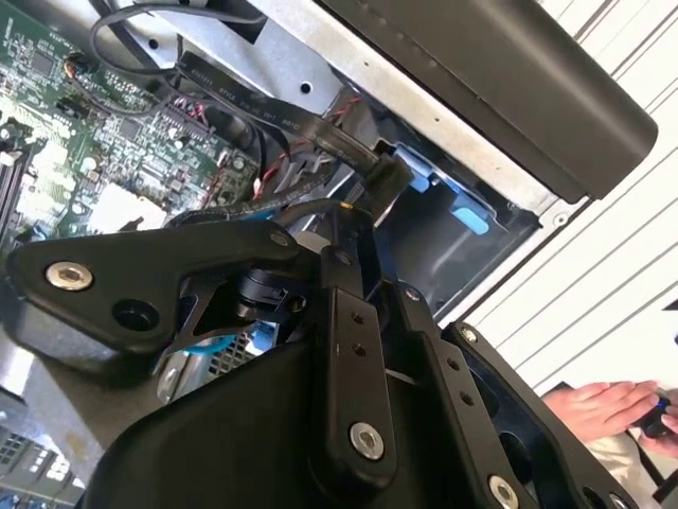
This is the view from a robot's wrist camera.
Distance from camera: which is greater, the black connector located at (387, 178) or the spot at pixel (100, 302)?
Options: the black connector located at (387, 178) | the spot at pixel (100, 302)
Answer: the black connector located at (387, 178)
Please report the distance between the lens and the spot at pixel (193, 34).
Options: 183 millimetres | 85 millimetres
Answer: 183 millimetres
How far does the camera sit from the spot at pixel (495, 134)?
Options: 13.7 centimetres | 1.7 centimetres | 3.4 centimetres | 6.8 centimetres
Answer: 13.7 centimetres
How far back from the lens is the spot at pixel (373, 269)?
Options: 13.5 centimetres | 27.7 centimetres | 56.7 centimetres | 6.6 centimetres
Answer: 13.5 centimetres
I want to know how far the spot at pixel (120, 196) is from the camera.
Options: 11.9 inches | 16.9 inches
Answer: 11.9 inches
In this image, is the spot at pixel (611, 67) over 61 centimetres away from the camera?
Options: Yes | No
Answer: No
